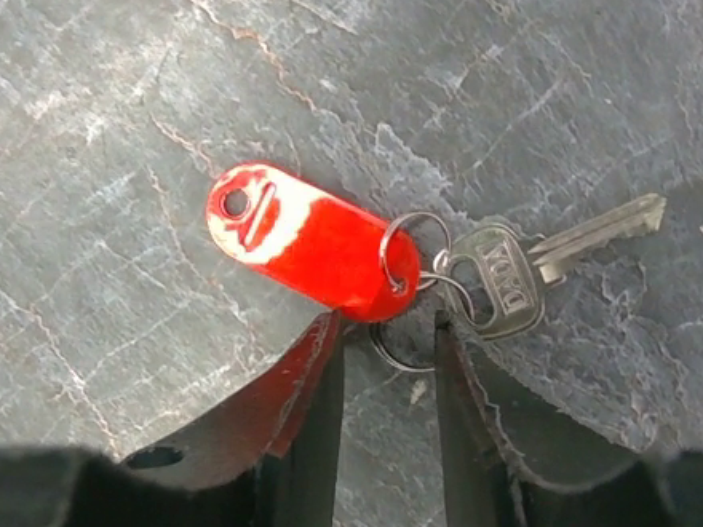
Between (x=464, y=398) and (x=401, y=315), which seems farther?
(x=401, y=315)

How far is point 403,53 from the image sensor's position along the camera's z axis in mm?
147

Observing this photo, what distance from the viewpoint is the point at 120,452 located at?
0.163m

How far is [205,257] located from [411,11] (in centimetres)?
7.0

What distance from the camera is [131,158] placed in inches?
6.02

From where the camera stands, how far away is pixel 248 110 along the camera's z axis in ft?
0.493

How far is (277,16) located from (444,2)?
0.036m

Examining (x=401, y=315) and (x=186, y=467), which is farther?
(x=401, y=315)

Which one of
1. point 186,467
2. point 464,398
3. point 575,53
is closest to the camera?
point 186,467

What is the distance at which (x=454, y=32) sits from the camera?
14.6 centimetres

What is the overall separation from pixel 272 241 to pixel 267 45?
0.042 metres

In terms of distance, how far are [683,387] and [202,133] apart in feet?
0.404

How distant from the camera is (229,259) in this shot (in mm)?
155

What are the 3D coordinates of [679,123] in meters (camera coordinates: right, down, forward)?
(0.073, -0.031, 0.147)

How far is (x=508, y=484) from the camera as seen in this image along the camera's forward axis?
0.061m

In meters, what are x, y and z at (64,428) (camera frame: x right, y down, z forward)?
(-0.065, 0.038, 0.162)

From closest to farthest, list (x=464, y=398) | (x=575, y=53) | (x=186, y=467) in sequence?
(x=186, y=467), (x=464, y=398), (x=575, y=53)

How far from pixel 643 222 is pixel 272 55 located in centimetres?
8.9

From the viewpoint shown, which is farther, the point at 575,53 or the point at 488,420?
the point at 575,53

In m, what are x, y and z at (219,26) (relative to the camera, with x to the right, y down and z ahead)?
(-0.028, -0.051, 0.148)

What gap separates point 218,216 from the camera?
15.1cm

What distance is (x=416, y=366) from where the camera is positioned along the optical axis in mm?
157

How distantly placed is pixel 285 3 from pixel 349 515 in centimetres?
11.6
